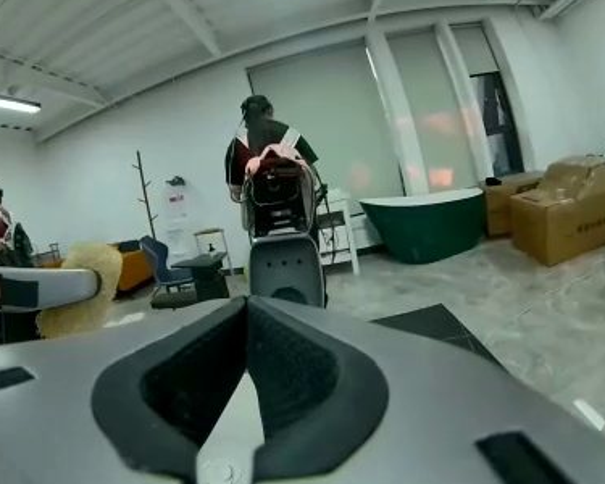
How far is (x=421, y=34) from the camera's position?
2358mm

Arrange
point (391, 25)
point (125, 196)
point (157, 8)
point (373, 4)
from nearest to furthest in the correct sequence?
1. point (157, 8)
2. point (373, 4)
3. point (391, 25)
4. point (125, 196)

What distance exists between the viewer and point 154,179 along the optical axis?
2.700m

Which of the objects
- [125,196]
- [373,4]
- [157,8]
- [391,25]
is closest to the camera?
[157,8]

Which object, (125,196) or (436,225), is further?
(125,196)

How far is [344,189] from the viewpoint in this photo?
2.851 metres

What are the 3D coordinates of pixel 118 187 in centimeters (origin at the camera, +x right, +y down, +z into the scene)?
(-253.4, -64.3, 271.7)

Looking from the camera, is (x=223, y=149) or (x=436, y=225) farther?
(x=223, y=149)

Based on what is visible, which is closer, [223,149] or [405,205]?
[405,205]

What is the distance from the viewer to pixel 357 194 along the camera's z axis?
2867 mm

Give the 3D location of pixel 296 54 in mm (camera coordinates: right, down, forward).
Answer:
(15, -2282, 2444)

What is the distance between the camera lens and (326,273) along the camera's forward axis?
261.4 centimetres

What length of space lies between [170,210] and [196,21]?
211.4 cm

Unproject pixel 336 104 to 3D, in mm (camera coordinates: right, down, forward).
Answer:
(463, -1607, 2627)

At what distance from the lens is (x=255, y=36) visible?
2.116 metres

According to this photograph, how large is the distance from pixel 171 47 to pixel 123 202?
2.187m

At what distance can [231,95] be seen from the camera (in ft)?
8.216

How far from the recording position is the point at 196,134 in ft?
8.504

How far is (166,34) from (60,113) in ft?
8.226

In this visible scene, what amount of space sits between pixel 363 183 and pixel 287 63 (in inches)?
69.13

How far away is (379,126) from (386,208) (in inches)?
44.69

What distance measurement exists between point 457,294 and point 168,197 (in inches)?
116.54

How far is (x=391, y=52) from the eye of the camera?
242.6 centimetres
